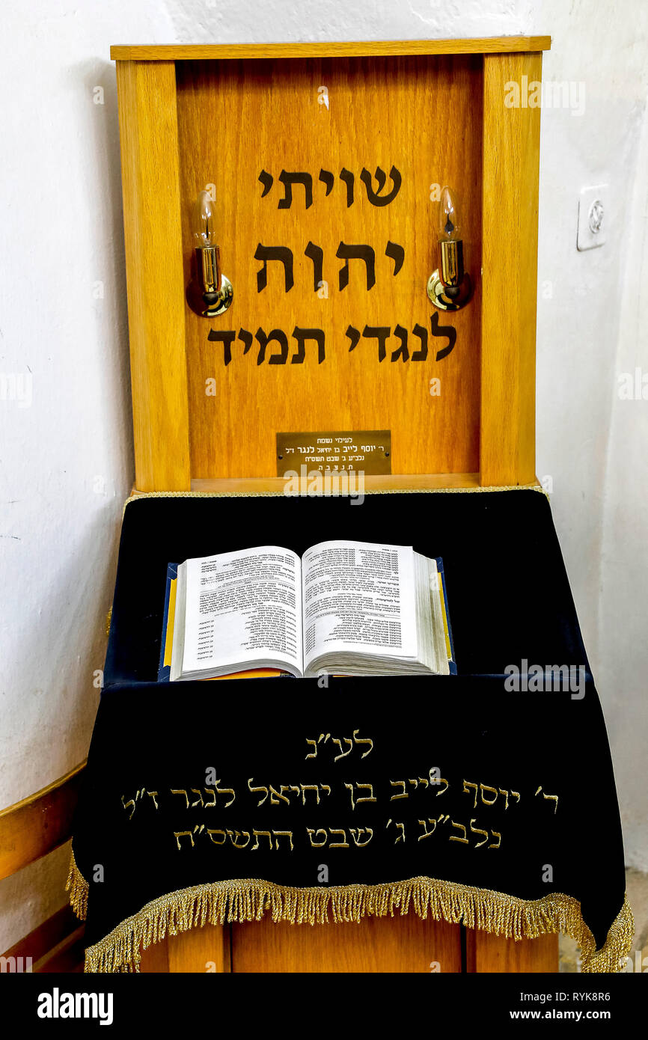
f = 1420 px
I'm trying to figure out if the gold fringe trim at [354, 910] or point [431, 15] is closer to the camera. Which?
gold fringe trim at [354, 910]
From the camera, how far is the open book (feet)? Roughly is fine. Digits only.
6
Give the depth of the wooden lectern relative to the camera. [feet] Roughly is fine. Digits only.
6
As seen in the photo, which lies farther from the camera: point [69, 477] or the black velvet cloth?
point [69, 477]
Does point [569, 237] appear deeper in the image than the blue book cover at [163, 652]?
yes
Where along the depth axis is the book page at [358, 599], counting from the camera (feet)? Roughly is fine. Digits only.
5
